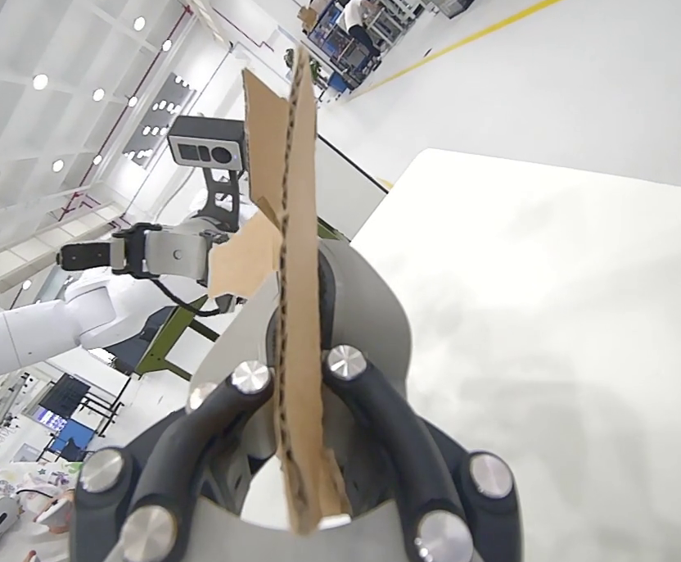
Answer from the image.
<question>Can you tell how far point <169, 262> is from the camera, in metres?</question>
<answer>About 0.329m</answer>
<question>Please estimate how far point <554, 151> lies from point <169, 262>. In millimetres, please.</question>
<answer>About 1450mm</answer>
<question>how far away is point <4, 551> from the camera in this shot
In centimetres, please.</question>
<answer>About 74.4cm</answer>
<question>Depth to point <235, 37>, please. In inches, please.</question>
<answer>About 245.8in</answer>
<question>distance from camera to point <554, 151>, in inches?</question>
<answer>About 54.0in</answer>
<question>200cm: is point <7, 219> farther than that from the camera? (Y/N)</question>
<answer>Y</answer>
